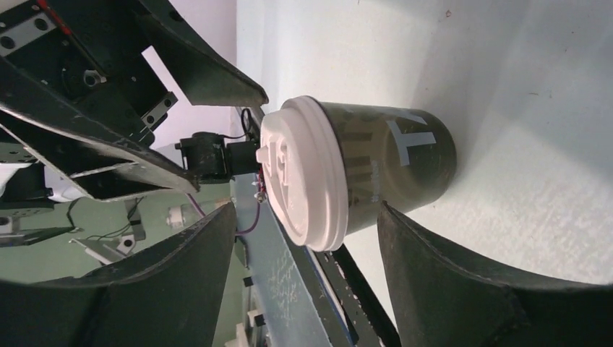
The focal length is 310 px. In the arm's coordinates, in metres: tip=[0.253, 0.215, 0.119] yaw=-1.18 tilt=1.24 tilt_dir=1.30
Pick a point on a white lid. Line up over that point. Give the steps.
White lid: at (298, 152)
Going straight down, the gripper lands at: (319, 206)
Gap right in the picture ≈ -0.010 m
Gap up in the picture ≈ 0.025 m
Picture right, in the arm's axes = (cos(yaw), sin(yaw)) = (cos(-1.18), sin(-1.18)) = (0.381, -0.925)
Picture up, in the arm's axes = (-sin(yaw), cos(yaw)) = (0.925, 0.381)
Move = gap right · picture right + gap up · picture up = -0.010 · (0.381, -0.925) + 0.025 · (0.925, 0.381) = (0.019, 0.019) m
Goal = tip + move = (0.253, 0.215) + (0.019, 0.019) = (0.272, 0.234) m
Distance to move = √(0.019² + 0.019²) = 0.027 m
Lined up to begin with (within 0.02 m)? 0.027 ≥ 0.02, so no
